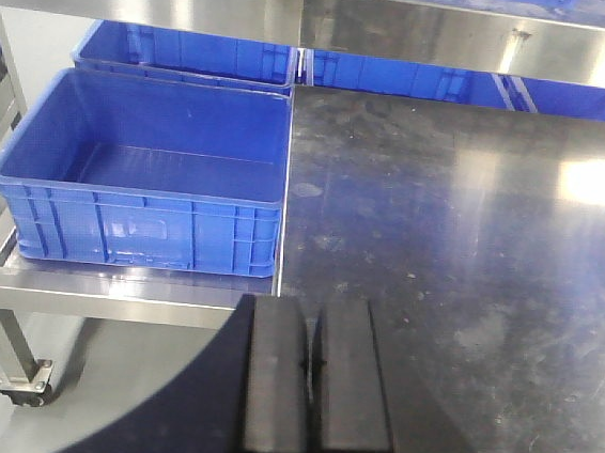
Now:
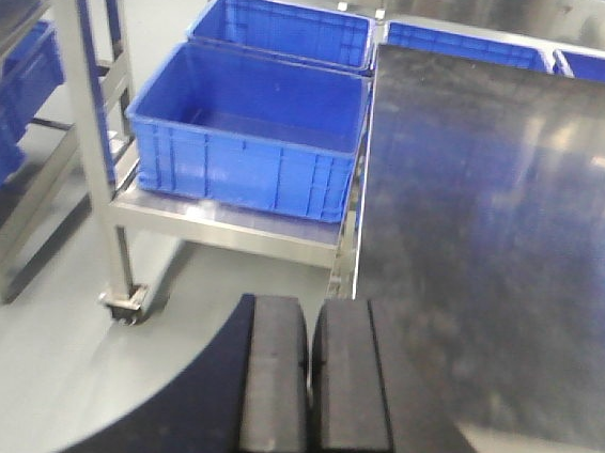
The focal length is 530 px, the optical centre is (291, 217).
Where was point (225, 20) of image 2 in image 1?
[125, 30]
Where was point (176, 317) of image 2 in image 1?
[95, 387]
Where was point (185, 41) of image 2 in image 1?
[71, 65]
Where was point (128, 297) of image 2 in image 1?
[29, 380]
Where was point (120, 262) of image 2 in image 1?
[11, 344]
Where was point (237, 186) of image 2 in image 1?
[145, 247]
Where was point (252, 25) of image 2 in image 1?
[158, 34]
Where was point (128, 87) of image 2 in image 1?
[21, 110]
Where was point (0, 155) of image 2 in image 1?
out of view
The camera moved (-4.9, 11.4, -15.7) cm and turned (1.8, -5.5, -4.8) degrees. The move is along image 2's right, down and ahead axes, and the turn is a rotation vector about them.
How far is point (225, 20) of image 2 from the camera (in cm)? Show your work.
In image 1: (125, 30)
Lens distortion: small
With the camera's turn undone = (125, 30) rotated by (-1.8, 5.5, 4.8) degrees = (196, 42)
Disparity in x = 196 - 225 = -29 px
Pixels from centre = 196 - 291 = -95 px
Depth = (focal length × move right - pixels from centre × move ahead) / disparity = (530 × (-4.9) - (-95) × (-15.7)) / (-29) = (-2597 - 1491.5) / (-29) = -4088.5 / (-29) = 141.0 cm
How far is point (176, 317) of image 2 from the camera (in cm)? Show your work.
In image 1: (95, 387)
Lens distortion: small
With the camera's turn undone = (95, 387) rotated by (-1.8, 5.5, 4.8) degrees = (136, 385)
Disparity in y = 385 - 317 = 68 px
Pixels from centre = 385 - 217 = 168 px
Depth = (focal length × move down - pixels from centre × move ahead) / disparity = (530 × 11.4 - 168 × (-15.7)) / 68 = (6042 - (-2637.6)) / 68 = 8679.6 / 68 = 127.6 cm
